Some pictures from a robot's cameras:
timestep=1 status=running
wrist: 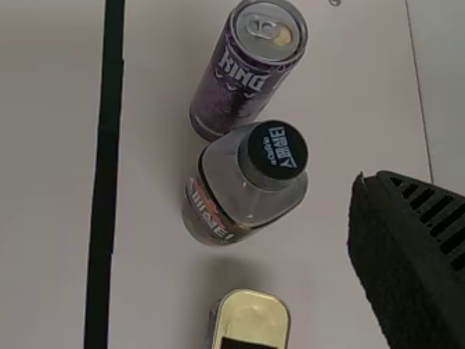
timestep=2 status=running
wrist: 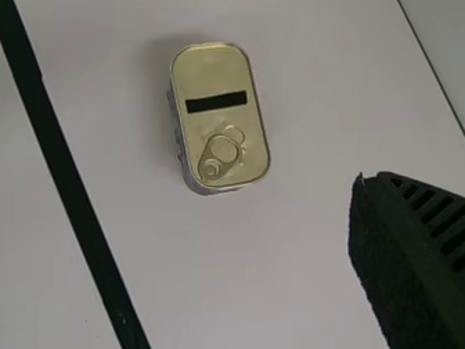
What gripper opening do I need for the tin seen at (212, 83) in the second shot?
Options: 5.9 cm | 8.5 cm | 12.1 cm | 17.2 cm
5.9 cm
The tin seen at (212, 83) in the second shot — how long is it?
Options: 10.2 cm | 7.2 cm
10.2 cm
